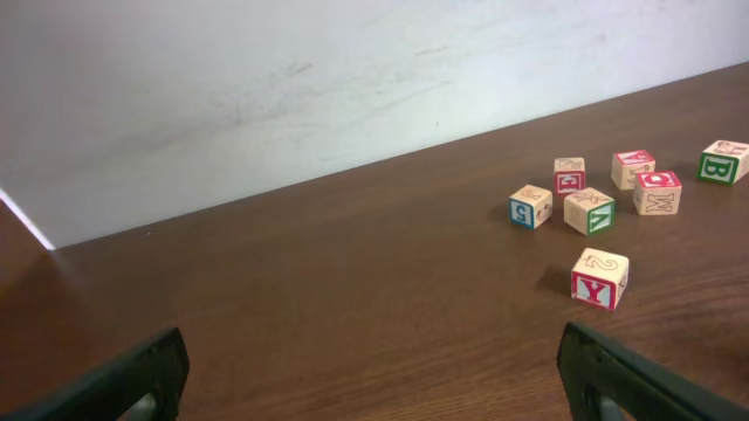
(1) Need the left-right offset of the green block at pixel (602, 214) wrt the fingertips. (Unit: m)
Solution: right by 0.208
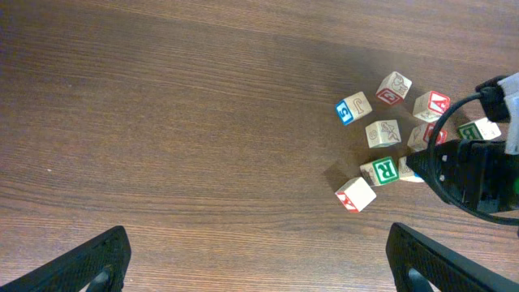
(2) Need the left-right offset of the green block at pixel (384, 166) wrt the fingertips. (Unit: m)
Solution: right by 0.157
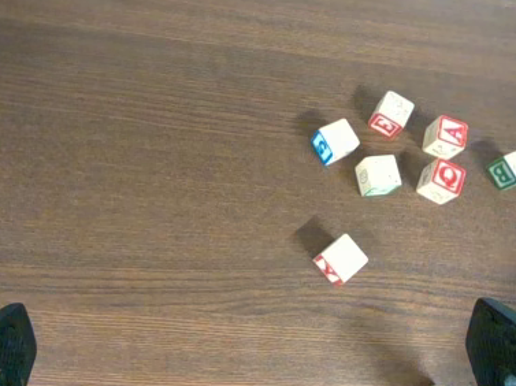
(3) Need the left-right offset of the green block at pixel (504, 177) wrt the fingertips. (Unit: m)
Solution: right by 0.257
